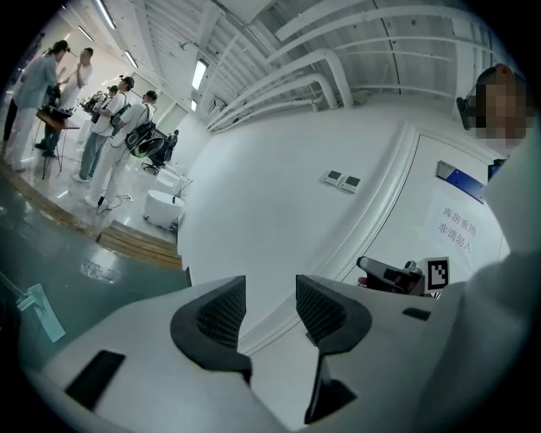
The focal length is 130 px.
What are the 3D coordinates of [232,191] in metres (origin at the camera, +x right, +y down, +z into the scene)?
(-0.390, -0.245, 1.303)

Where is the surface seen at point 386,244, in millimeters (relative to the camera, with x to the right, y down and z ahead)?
(458, 118, 393)

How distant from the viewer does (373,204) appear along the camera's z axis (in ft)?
1.510

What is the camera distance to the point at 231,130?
119.00 inches

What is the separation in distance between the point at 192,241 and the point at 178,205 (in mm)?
949

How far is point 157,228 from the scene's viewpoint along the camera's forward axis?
70.03 inches

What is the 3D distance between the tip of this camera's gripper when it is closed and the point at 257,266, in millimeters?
657

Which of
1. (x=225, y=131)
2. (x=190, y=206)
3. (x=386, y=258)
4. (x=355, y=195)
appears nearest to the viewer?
(x=386, y=258)

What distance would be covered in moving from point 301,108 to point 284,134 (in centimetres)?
53.1

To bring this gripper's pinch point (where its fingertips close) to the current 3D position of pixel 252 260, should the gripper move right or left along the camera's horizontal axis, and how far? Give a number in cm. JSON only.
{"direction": "left", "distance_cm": 11.6}

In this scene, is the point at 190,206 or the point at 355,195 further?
the point at 190,206

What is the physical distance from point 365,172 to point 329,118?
70.1cm

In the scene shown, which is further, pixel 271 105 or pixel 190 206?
pixel 190 206

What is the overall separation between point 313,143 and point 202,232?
140.9 centimetres

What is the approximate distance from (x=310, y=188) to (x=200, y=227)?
1.329 meters

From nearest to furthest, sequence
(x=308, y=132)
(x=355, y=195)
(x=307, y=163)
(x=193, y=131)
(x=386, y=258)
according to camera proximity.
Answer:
(x=386, y=258), (x=355, y=195), (x=307, y=163), (x=308, y=132), (x=193, y=131)

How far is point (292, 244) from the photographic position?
640 mm

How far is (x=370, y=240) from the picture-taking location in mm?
436

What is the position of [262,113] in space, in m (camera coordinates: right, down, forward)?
(-0.125, -1.685, 1.805)

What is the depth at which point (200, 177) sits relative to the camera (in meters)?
2.618

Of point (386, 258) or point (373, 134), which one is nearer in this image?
point (386, 258)

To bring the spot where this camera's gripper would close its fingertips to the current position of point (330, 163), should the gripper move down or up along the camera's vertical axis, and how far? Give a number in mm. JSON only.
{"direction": "up", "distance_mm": 365}

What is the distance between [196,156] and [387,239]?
624.6 centimetres

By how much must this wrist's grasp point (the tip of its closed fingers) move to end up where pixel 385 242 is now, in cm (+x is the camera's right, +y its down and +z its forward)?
(44.6, 5.5, 29.0)

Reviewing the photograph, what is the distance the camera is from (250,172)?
1.247m

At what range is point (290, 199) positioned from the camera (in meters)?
0.785

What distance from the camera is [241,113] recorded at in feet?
6.865
